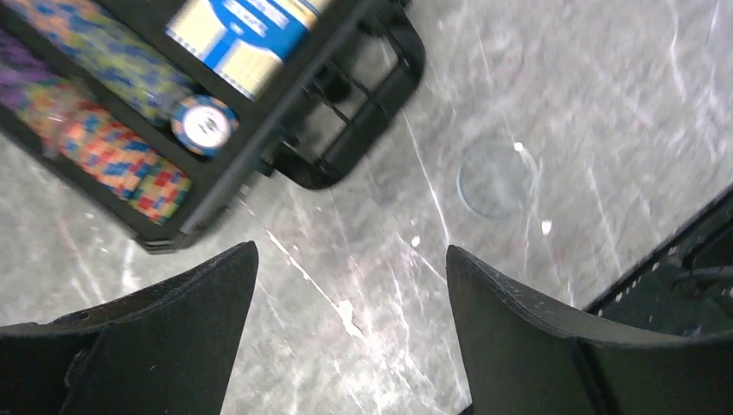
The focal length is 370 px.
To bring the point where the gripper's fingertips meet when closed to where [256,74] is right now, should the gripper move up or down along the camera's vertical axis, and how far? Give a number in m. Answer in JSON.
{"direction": "up", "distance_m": 0.103}

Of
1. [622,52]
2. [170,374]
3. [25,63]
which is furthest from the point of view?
[622,52]

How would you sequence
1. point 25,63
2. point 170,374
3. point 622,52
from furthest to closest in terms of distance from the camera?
point 622,52
point 25,63
point 170,374

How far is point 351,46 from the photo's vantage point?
0.254 metres

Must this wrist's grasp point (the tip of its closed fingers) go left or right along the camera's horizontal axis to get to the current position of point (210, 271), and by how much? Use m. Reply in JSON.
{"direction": "left", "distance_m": 0.039}

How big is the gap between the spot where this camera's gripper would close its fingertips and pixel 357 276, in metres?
0.157

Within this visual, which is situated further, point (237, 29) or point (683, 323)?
point (683, 323)

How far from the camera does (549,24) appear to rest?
0.963ft

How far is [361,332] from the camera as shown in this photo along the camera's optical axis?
0.999 ft

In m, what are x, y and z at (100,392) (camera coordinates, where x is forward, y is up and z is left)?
(0.063, -0.031, 0.045)

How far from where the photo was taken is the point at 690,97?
297mm

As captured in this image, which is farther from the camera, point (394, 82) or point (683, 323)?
point (683, 323)

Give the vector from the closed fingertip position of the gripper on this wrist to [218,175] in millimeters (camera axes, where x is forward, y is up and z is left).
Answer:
(95, 40, 91)

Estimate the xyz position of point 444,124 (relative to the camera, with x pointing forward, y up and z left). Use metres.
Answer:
(0.297, 0.068, -0.063)

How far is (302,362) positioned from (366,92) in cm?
21.9

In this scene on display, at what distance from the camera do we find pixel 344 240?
301mm

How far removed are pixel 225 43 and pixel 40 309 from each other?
0.875 feet

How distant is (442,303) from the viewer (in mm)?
304

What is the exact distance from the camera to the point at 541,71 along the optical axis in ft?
0.968

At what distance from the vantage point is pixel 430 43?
29.4 cm

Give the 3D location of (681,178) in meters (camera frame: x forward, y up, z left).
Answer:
(0.300, 0.025, -0.257)

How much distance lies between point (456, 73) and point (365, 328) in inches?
8.54

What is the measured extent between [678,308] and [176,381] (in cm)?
37.3

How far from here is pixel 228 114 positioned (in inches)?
9.98

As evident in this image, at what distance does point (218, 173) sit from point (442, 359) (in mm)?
226

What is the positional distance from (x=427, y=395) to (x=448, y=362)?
33 millimetres

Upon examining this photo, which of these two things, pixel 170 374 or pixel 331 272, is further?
pixel 331 272
